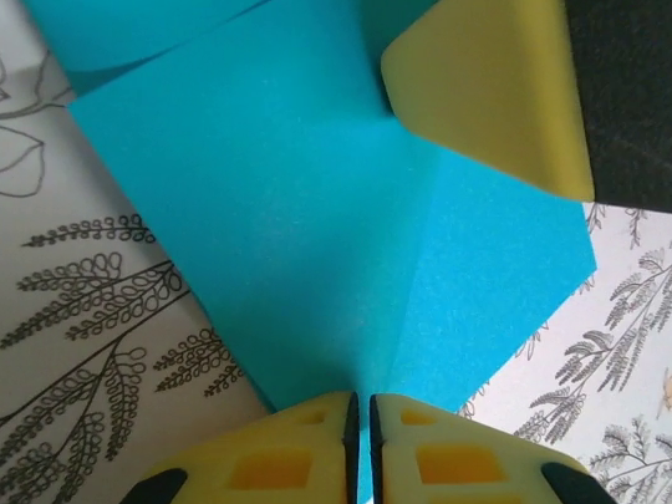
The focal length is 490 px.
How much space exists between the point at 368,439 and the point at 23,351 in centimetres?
6.4

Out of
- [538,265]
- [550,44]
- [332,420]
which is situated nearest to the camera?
[550,44]

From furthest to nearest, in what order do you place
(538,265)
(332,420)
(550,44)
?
(538,265) → (332,420) → (550,44)

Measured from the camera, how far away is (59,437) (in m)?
0.071

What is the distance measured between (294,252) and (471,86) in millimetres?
39

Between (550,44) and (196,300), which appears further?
(196,300)

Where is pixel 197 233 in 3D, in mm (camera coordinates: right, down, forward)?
(-21, -3, 76)

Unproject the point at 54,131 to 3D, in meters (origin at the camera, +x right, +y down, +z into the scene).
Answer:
(-0.037, -0.016, 0.065)

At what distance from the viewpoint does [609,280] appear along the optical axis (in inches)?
5.70

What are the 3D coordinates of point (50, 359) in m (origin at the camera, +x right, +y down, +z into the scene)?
(-0.040, 0.015, 0.069)

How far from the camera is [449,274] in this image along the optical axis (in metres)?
0.106

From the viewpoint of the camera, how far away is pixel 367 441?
0.327ft

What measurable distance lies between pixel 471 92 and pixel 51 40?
57 mm

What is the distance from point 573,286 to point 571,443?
0.171 feet

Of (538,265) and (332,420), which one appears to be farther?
(538,265)

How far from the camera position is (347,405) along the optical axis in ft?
0.273

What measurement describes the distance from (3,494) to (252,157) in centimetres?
5.9

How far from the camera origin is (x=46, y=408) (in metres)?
0.070

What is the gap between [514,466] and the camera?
6.3 centimetres

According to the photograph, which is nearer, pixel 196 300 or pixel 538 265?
pixel 196 300

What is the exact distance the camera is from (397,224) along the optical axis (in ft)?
0.314

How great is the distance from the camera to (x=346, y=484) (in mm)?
62

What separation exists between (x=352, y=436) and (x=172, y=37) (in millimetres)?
65
